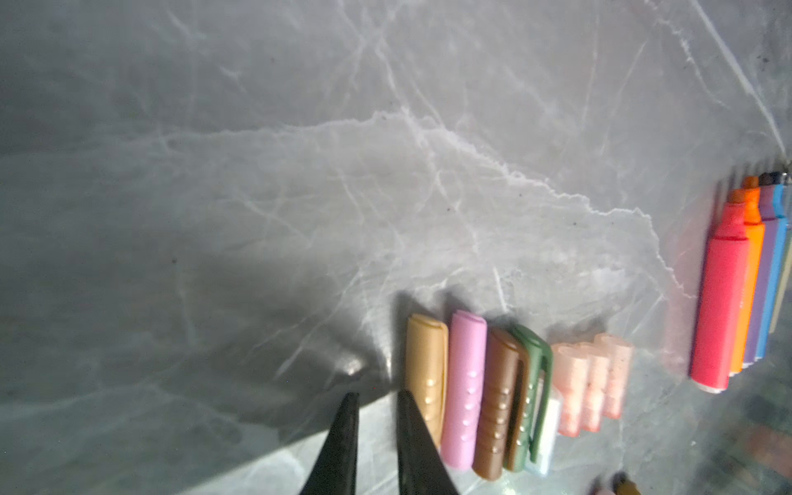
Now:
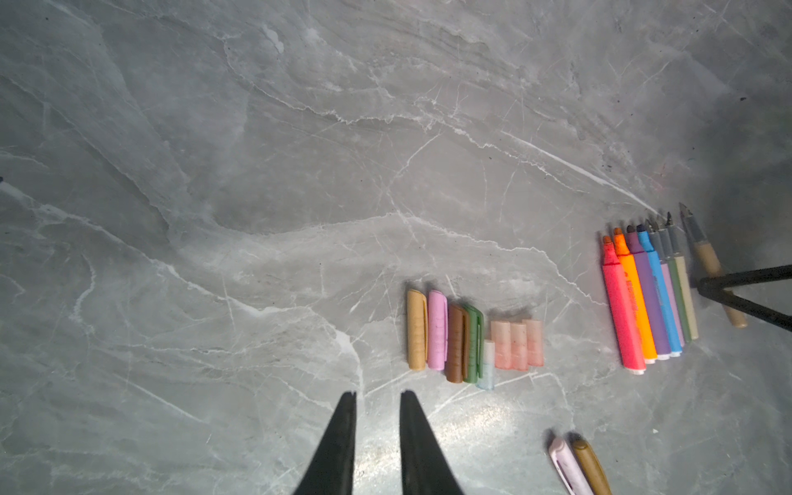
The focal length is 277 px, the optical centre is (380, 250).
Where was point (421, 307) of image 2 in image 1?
[450, 354]
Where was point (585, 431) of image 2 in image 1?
[631, 467]
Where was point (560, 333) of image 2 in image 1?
[637, 347]
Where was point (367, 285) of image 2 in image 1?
[322, 307]
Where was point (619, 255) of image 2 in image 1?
[747, 224]
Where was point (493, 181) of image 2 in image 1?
[607, 58]
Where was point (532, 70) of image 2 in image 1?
out of view
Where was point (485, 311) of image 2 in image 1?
[546, 330]
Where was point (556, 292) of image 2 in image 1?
[648, 285]
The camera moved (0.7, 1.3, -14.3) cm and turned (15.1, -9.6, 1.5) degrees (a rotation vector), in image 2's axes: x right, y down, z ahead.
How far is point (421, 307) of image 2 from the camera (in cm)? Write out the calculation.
Match in image 1: (450, 354)
Lens distortion: small
With the camera's turn undone = (450, 354) rotated by (-15.1, 9.6, -1.5) degrees = (523, 457)
Disparity in y = 457 - 307 = 150 px
Pixels from centre = 457 - 250 = 207 px
Depth = (focal length · move down - pixels from centre · move ahead) / disparity = (277 · 1.3 - 207 · (-14.3)) / 150 = (360.1 - (-2960.1)) / 150 = 3320.2 / 150 = 22.1 cm
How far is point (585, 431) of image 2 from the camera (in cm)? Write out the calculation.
Match in image 1: (631, 467)
Lens distortion: small, but non-square pixels can throw off triangulation
Depth ≈ 25.7 cm
